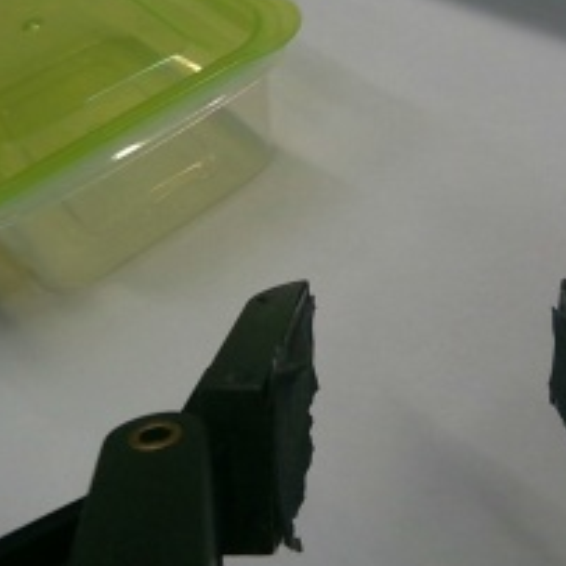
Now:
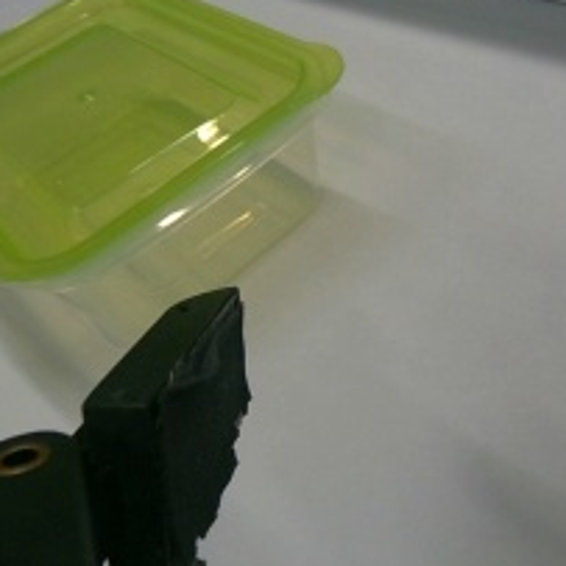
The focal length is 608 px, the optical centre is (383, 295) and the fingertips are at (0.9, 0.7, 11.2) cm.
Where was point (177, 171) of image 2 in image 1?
[121, 112]
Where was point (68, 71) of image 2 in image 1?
out of view
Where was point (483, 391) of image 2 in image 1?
[425, 362]
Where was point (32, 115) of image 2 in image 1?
out of view
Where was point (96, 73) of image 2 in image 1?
[45, 0]
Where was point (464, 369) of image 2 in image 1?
[407, 338]
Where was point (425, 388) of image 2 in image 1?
[369, 355]
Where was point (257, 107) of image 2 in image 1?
[209, 54]
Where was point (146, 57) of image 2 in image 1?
out of view
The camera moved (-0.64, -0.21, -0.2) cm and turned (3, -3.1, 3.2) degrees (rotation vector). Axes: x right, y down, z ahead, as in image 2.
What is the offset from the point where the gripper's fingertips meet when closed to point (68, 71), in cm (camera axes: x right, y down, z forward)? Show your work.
Match in image 1: out of view, so can't triangulate
Depth by eye ≈ 22.2 cm
Right of the camera ≈ -11.6 cm
Down from the camera ≈ -8.3 cm
From the fingertips = (right, down, depth) - fingertips = (-11.6, -8.3, 22.2) - (0.9, 0.7, 11.2) = (-12.5, -9.0, 11.0) cm
Between the fingers? no
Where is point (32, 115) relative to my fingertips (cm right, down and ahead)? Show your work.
Match in image 1: out of view, so can't triangulate
Depth by eye ≈ 20.8 cm
Right of the camera = (x - centre x) × depth / focal length = (32 - 383) × 20.8 / 608 = -12.0 cm
Down from the camera = (y - centre y) × depth / focal length = (115 - 295) × 20.8 / 608 = -6.2 cm
From the fingertips = (right, down, depth) - fingertips = (-12.0, -6.2, 20.8) - (0.9, 0.7, 11.2) = (-12.9, -6.9, 9.6) cm
Between the fingers? no
